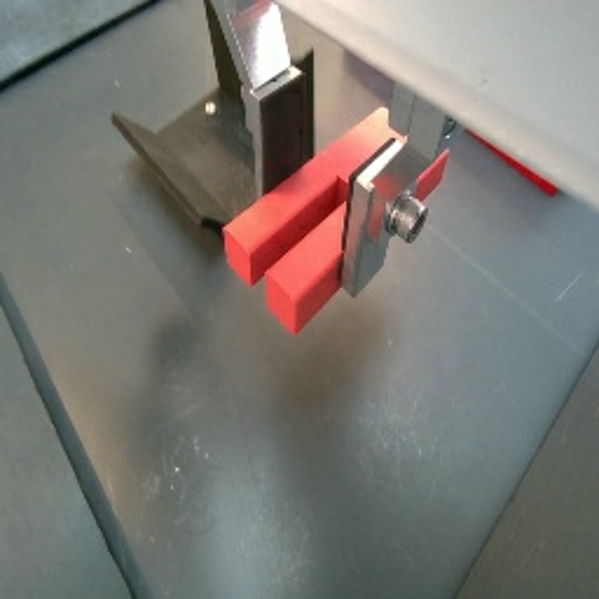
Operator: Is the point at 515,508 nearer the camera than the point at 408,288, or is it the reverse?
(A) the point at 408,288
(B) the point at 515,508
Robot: B
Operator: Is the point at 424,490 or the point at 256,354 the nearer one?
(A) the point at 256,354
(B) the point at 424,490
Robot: B
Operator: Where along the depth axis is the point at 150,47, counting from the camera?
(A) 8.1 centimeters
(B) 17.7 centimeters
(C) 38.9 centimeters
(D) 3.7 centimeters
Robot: C
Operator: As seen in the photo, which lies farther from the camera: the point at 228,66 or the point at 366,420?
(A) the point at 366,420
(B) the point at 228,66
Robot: B
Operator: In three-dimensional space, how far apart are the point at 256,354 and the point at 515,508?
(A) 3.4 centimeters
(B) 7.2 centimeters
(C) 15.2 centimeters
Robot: C
